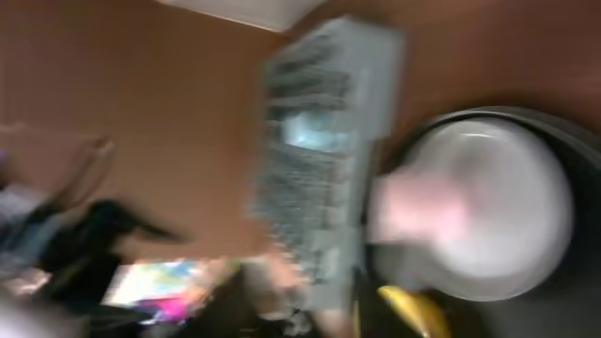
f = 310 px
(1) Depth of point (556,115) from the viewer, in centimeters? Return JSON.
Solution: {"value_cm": 27.8}
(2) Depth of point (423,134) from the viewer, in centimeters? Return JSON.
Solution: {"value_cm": 42.1}
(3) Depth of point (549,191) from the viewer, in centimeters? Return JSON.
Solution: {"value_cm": 27.5}
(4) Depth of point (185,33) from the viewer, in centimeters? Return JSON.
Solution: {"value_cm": 90.9}
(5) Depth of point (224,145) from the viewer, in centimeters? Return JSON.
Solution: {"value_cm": 98.9}
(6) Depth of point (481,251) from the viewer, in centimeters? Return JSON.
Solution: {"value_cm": 33.4}
